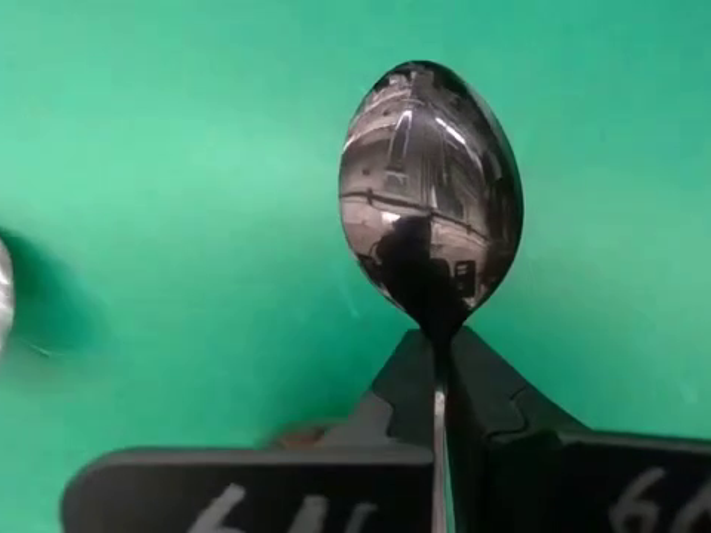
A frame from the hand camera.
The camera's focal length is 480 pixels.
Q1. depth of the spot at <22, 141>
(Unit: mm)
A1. about 152 millimeters

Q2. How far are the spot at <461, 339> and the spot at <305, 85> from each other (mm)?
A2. about 88 millimeters

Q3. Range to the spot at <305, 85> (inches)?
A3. about 5.5 inches

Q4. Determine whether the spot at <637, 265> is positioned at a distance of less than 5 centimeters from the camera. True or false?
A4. false

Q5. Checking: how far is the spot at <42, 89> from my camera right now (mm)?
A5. about 151 millimeters

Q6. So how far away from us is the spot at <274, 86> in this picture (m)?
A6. about 0.142 meters

